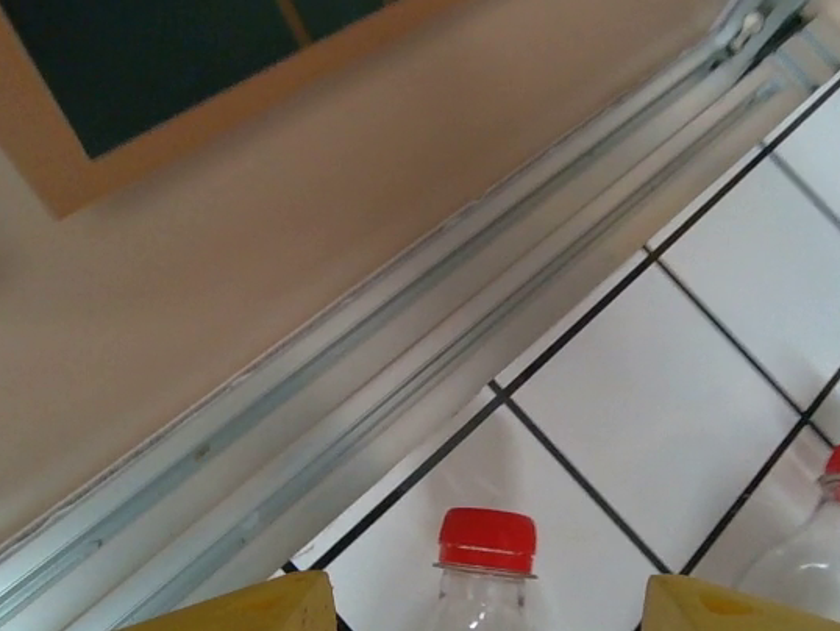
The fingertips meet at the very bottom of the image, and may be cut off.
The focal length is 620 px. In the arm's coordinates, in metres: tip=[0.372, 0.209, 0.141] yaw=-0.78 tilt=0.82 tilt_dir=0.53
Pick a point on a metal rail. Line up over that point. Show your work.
Metal rail: at (375, 406)
Where the gripper would land: (384, 592)
Gap right in the image: about -0.007 m
Gap up in the image: about 0.067 m
Image right, in the arm's axes = (cos(yaw), sin(yaw)) = (cos(-0.78), sin(-0.78)) = (0.711, -0.703)
Image up, in the arm's axes = (-sin(yaw), cos(yaw)) = (0.703, 0.711)
Move = gap right * image right + gap up * image up = -0.007 * (0.711, -0.703) + 0.067 * (0.703, 0.711) = (0.042, 0.053) m
Goal = tip + move = (0.372, 0.209) + (0.042, 0.053) = (0.414, 0.262) m
Length of the move = sqrt(0.042^2 + 0.053^2) = 0.068 m
Lined up before the move (within 0.02 m)? 0.068 >= 0.02, so no
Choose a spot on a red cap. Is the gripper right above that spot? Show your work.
Red cap: at (486, 539)
Where the gripper would land: (384, 592)
Gap right in the image: about 0.024 m
Gap up in the image: about 0.015 m
Image right, in the arm's axes = (cos(yaw), sin(yaw)) = (cos(-0.78), sin(-0.78)) = (0.711, -0.703)
Image up, in the arm's axes = (-sin(yaw), cos(yaw)) = (0.703, 0.711)
Move = gap right * image right + gap up * image up = 0.024 * (0.711, -0.703) + 0.015 * (0.703, 0.711) = (0.028, -0.006) m
Goal = tip + move = (0.372, 0.209) + (0.028, -0.006) = (0.400, 0.203) m
Length of the move = sqrt(0.028^2 + (-0.006)^2) = 0.029 m
Lined up (within 0.02 m)? 0.029 >= 0.02, so no
